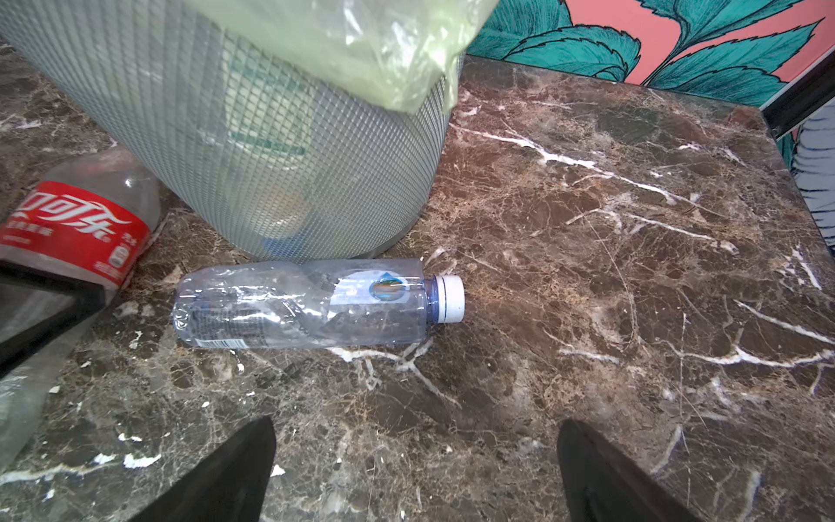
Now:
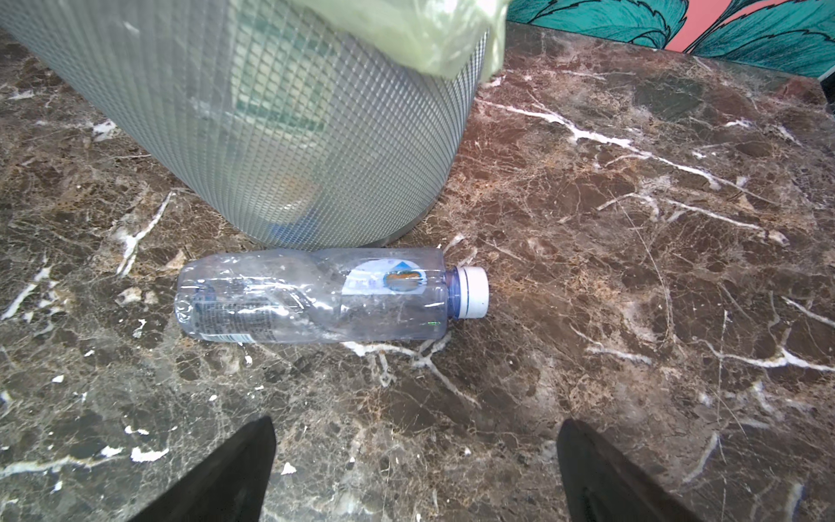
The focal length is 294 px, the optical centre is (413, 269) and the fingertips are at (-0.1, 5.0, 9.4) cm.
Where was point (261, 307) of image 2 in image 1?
[254, 313]
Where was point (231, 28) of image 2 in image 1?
[223, 76]
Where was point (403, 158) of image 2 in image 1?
[384, 179]
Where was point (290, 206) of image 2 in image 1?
[283, 221]
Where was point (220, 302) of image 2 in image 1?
[215, 310]
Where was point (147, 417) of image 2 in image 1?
[141, 424]
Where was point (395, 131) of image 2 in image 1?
[375, 154]
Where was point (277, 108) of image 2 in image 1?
[262, 137]
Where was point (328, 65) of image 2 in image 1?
[304, 104]
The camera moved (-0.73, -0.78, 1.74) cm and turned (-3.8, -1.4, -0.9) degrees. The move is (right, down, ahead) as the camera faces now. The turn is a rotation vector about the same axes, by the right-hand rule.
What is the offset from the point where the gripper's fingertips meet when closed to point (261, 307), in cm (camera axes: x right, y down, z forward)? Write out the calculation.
In image 1: (254, 313)
Lens distortion: small
With the camera's turn undone = (254, 313) rotated by (3.8, 1.4, 0.9) degrees = (264, 290)
Parallax in y = 290 - 307 = -17 px
Pixels from centre = 290 - 269 = 21 px
Depth = (focal length * move down - pixels from centre * move ahead) / parallax = (294 * (-0.78) - 21 * 1.74) / (-17) = (-229.32 - 36.54) / (-17) = -265.86 / (-17) = 15.6 cm
Right of the camera = (x - centre x) * depth / focal length = (261 - 413) * 15.6 / 294 = -8.1 cm
Down from the camera = (y - centre y) * depth / focal length = (307 - 269) * 15.6 / 294 = 2.0 cm
Offset = (right, down, depth) - fingertips = (-8.1, 2.0, 15.6) - (-0.1, 5.0, 9.4) = (-8.0, -3.0, 6.2) cm
Between the fingers? no
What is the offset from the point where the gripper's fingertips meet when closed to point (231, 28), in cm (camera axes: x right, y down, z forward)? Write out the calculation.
In image 1: (223, 76)
Lens distortion: small
With the camera's turn undone = (223, 76) rotated by (3.8, 1.4, 0.9) degrees = (228, 47)
Parallax in y = 47 - 28 = 19 px
Pixels from centre = 47 - 269 = -222 px
Depth = (focal length * move down - pixels from centre * move ahead) / parallax = (294 * (-0.78) - (-222) * 1.74) / 19 = (-229.32 - (-386.28)) / 19 = 156.96 / 19 = 8.3 cm
Right of the camera ~ -5.1 cm
Down from the camera ~ -6.3 cm
Offset = (right, down, depth) - fingertips = (-5.1, -6.3, 8.3) - (-0.1, 5.0, 9.4) = (-5.0, -11.3, -1.1) cm
Between the fingers? no
